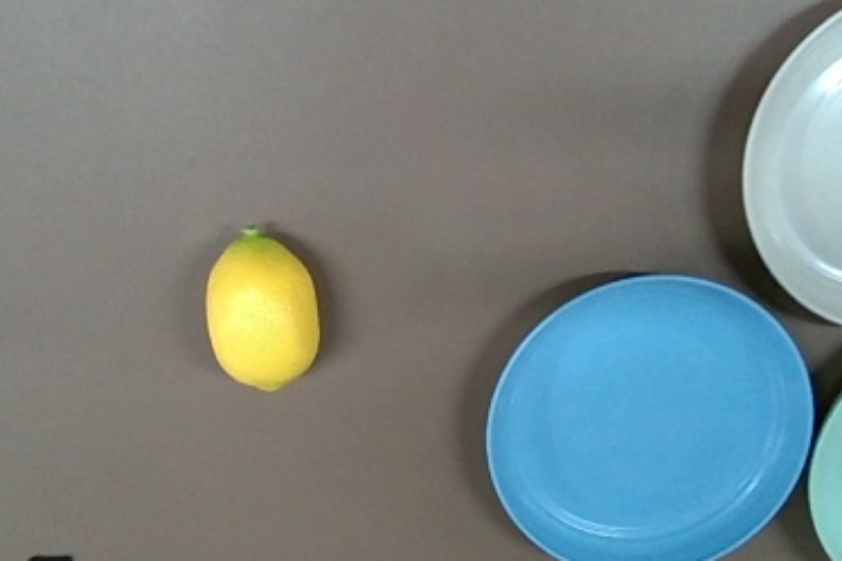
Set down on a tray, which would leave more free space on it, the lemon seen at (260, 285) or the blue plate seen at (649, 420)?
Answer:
the lemon
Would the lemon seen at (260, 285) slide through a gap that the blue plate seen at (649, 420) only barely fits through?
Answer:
yes
